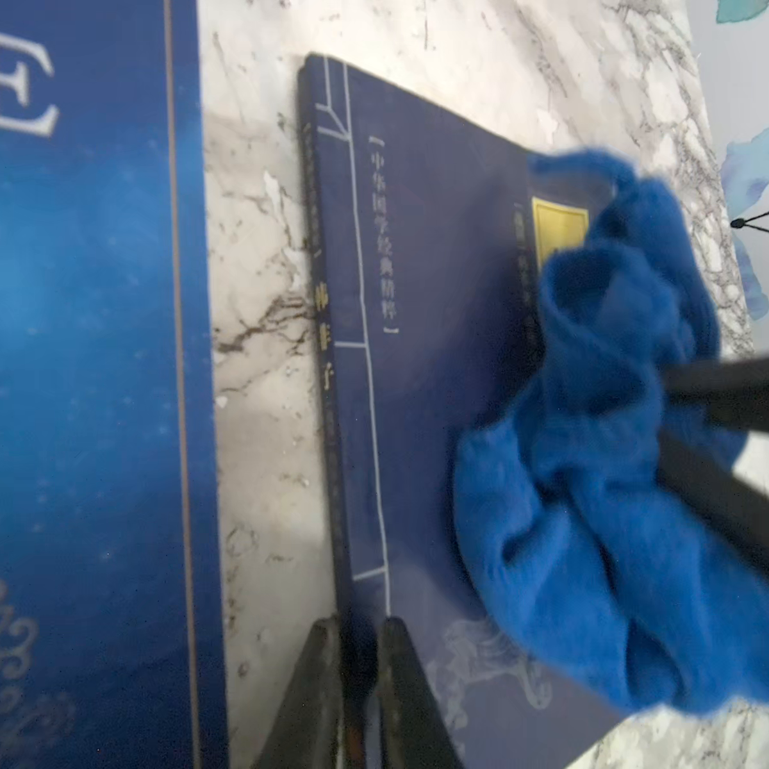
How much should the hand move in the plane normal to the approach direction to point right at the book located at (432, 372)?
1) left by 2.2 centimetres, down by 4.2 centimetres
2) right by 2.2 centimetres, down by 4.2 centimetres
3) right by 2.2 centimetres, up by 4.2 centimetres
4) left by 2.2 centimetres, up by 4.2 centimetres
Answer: 3) right by 2.2 centimetres, up by 4.2 centimetres
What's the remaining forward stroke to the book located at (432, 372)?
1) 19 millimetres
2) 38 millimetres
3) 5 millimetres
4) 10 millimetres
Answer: 2) 38 millimetres
